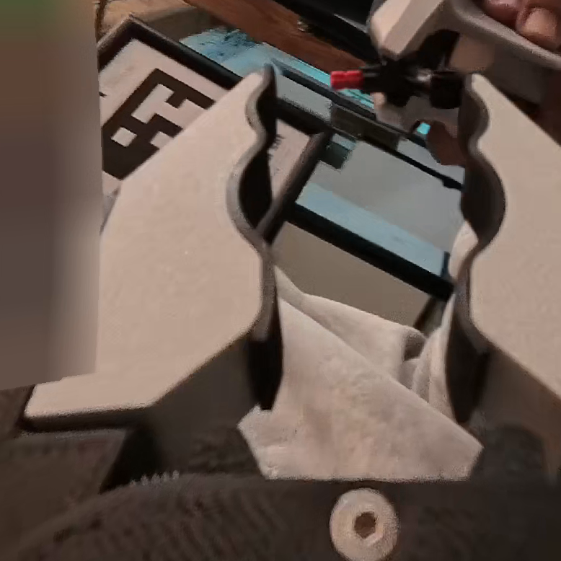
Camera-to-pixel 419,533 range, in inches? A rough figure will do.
About 2 inches.
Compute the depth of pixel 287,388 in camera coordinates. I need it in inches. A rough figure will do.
About 13 inches.
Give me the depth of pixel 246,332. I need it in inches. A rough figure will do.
About 3 inches.
